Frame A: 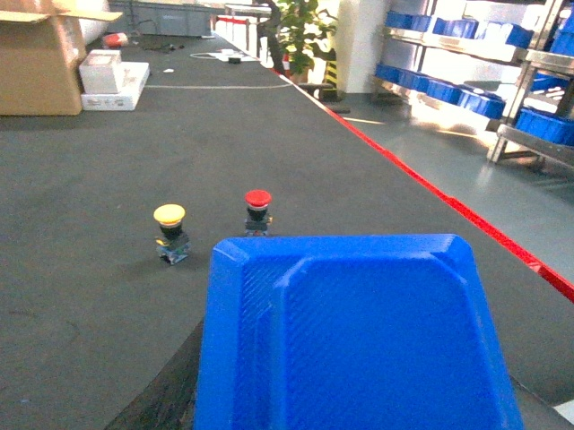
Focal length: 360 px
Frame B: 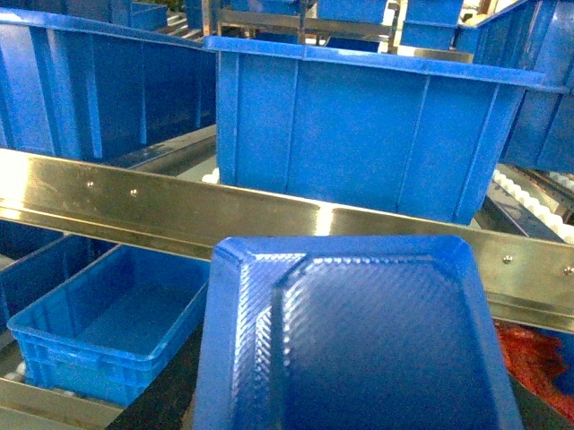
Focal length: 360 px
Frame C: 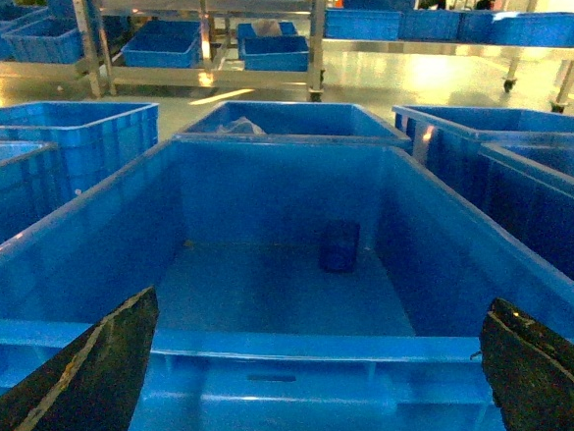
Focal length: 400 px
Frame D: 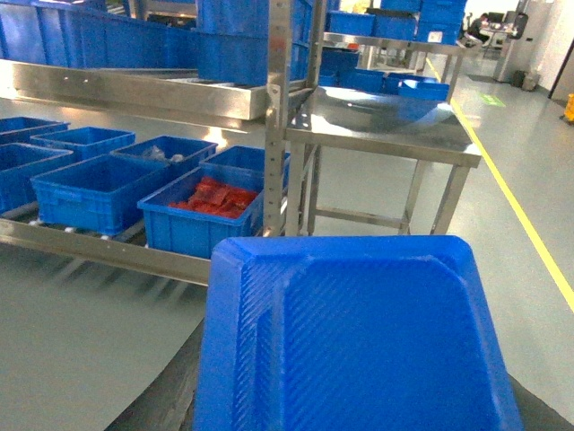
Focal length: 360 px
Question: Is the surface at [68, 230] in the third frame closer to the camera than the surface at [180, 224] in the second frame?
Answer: Yes

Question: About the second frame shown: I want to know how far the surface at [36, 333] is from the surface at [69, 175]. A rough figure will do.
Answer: 449 millimeters

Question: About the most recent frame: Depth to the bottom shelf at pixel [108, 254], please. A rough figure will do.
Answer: 1227 millimeters

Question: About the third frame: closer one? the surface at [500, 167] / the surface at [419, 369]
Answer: The surface at [419, 369]

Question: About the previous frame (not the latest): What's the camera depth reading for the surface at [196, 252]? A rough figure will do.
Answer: 565 millimeters

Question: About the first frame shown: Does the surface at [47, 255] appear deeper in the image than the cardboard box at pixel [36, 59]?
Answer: No

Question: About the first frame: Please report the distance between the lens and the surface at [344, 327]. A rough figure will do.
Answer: 62 millimeters

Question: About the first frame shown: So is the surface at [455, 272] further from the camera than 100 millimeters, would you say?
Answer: No

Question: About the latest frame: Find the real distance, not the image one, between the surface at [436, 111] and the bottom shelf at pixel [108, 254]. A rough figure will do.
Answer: 1272 millimeters

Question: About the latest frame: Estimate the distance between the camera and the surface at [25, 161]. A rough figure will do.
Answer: 1651 millimeters

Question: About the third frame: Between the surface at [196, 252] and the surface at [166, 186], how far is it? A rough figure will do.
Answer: 110 millimeters

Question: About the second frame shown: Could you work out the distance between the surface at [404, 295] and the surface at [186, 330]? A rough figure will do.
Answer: 784 millimeters

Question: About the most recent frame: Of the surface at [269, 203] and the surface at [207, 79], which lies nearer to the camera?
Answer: The surface at [269, 203]

